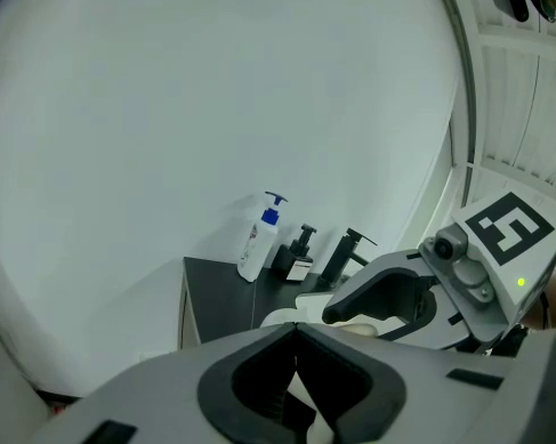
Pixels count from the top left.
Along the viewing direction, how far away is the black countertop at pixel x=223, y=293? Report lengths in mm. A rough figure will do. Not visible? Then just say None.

250 mm

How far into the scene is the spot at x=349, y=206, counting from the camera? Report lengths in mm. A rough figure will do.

510 mm

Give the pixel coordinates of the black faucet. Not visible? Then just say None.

x=341, y=252

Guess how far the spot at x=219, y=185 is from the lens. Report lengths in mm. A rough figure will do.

303 mm

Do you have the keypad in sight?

No

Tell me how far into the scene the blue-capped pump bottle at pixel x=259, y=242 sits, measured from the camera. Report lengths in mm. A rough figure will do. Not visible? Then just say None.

306 mm

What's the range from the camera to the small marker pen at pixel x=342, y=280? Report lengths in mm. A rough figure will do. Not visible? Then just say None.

None

